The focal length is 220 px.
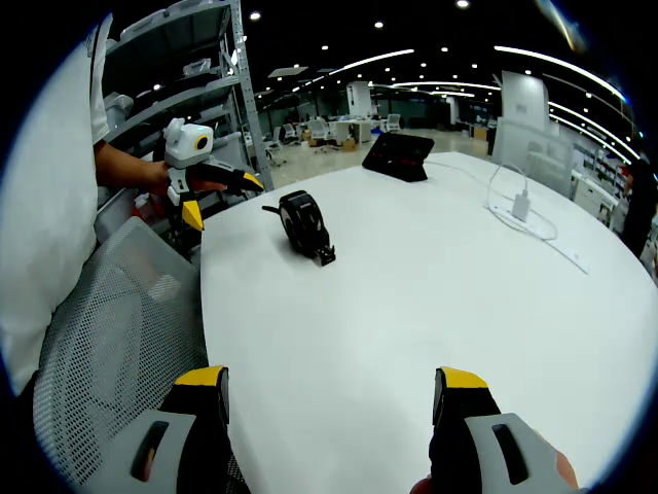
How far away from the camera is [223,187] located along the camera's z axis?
328 millimetres

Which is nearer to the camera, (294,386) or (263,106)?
(294,386)

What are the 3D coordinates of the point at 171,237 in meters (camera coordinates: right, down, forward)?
(-0.906, -0.136, 0.977)

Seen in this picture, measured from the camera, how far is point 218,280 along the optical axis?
321 mm

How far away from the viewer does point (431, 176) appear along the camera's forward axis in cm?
55.3

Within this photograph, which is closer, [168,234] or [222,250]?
[222,250]

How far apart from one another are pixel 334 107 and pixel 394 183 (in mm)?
5948

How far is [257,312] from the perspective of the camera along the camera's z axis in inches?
9.99

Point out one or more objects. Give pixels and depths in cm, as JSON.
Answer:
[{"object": "tape measure", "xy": [306, 222], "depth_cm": 30.4}]

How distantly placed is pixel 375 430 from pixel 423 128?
20.490ft

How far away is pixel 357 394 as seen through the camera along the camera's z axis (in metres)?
0.159

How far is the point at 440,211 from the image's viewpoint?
38.4 cm

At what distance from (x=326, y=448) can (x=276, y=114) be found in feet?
20.662

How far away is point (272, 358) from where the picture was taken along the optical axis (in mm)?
197

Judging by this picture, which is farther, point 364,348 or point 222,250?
point 222,250

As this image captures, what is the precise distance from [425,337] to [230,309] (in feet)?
0.789

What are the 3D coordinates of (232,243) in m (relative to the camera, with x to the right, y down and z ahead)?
(-0.201, -0.036, 0.407)

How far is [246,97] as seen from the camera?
74.5 centimetres
